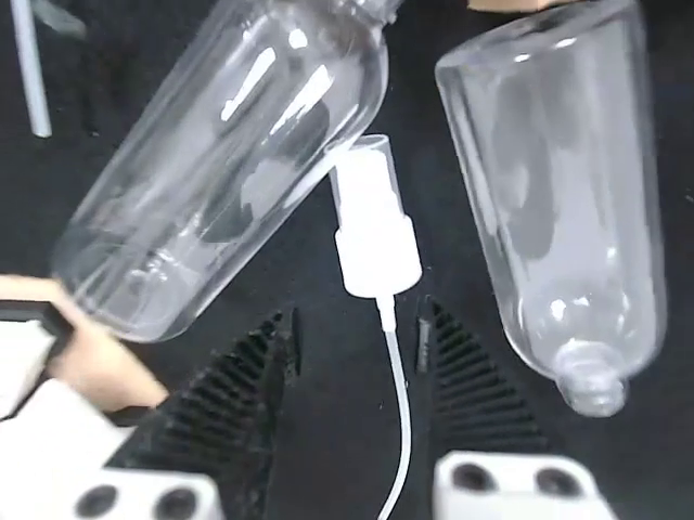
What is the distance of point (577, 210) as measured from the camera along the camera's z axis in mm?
142

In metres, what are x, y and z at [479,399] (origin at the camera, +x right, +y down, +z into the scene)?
(0.027, 0.028, 0.095)

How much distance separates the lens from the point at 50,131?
0.469ft

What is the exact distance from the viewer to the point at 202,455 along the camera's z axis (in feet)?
0.29

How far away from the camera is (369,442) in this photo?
0.635 feet

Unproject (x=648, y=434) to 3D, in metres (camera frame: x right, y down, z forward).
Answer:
(0.119, 0.070, 0.190)

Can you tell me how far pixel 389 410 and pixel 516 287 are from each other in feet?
0.23

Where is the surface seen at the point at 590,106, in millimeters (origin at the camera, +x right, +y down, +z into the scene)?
(66, -39, 131)

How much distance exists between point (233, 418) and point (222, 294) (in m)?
0.08

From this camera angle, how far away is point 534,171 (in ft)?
0.45

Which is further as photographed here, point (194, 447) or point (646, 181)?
point (646, 181)

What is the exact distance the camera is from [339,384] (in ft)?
0.60

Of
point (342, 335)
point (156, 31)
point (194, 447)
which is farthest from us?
point (342, 335)

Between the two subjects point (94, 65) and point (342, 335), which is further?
point (342, 335)

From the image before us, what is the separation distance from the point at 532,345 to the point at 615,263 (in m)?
0.04

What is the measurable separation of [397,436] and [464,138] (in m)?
0.12

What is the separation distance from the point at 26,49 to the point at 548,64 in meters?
0.14

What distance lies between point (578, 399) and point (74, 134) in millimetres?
168

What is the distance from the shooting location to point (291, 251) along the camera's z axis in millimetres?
160

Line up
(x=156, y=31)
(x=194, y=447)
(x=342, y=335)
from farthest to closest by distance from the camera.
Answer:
(x=342, y=335) → (x=156, y=31) → (x=194, y=447)

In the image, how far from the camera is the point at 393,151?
0.14 m

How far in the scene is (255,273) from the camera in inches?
6.44

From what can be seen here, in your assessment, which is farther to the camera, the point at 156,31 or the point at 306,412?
the point at 306,412
